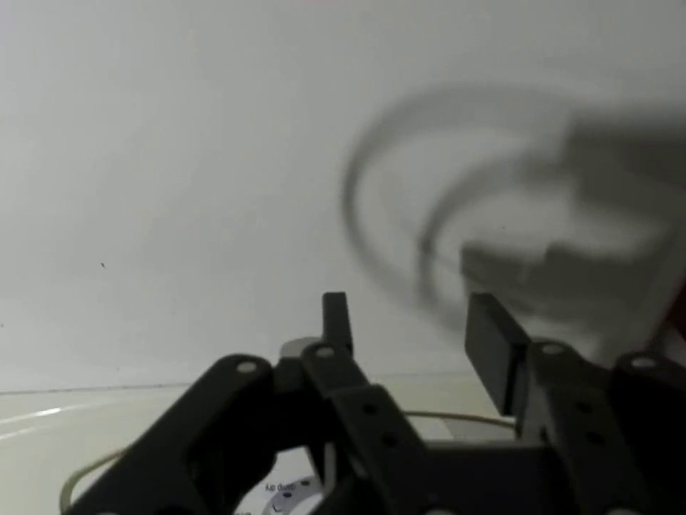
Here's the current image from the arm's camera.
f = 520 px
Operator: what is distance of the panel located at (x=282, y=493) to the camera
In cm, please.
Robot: Close to 34.8 centimeters.
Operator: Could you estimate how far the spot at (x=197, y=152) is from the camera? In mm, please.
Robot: Close to 259 millimeters.
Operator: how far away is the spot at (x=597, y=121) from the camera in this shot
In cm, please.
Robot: Maybe 26.2 centimeters.
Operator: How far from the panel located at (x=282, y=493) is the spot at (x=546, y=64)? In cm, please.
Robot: My estimate is 29.8 centimeters.
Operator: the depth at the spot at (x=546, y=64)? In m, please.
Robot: It's about 0.241 meters away.
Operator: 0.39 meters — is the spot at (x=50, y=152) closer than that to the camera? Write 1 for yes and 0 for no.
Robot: 1
